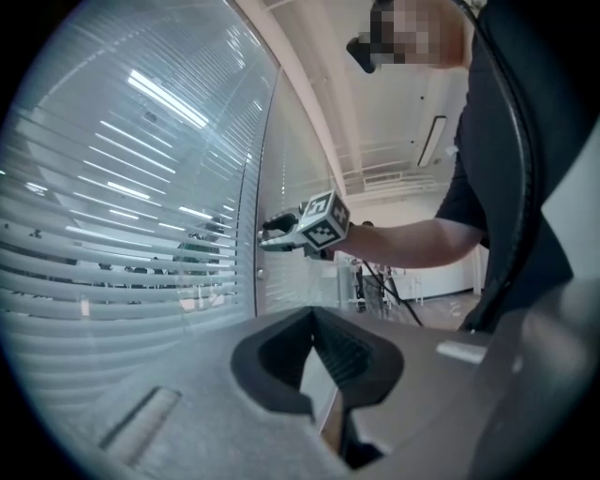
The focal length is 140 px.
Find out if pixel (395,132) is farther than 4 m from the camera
no
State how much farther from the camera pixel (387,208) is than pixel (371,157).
around 0.60 m
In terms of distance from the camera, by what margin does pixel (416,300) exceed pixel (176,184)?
around 2.37 m
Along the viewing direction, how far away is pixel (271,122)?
around 0.48 m
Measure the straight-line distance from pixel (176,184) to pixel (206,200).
around 0.07 m
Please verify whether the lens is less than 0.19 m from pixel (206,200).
no
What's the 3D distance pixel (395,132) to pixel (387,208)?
around 1.79 m
